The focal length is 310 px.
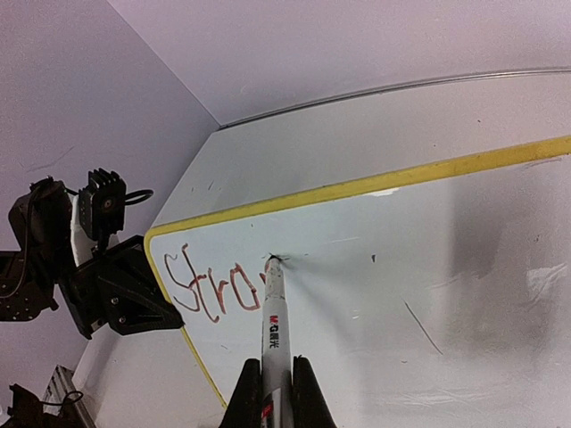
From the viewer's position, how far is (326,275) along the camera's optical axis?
0.138 meters

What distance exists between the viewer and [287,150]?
540 millimetres

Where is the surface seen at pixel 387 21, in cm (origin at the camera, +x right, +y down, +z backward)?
(17.7, -31.5, -41.1)

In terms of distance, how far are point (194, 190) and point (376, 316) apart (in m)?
0.577

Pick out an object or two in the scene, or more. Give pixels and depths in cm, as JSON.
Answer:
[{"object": "slim white marker", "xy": [272, 313], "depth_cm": 11.7}]

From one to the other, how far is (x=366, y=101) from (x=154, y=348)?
1.771 feet

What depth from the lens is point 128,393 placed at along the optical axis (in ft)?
1.276

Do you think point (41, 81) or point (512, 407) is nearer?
point (512, 407)

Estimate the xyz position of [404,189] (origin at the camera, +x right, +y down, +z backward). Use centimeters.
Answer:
(4.6, -1.0, -10.7)

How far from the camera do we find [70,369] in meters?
0.523

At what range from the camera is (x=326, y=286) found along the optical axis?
14.0cm

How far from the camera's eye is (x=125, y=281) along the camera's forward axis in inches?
8.75

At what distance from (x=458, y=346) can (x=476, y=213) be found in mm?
66

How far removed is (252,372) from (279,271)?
0.207ft

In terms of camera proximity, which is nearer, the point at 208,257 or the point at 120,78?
the point at 208,257

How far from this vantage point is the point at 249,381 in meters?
0.078

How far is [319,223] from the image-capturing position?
0.424 feet

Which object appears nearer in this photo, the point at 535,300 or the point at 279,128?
the point at 535,300
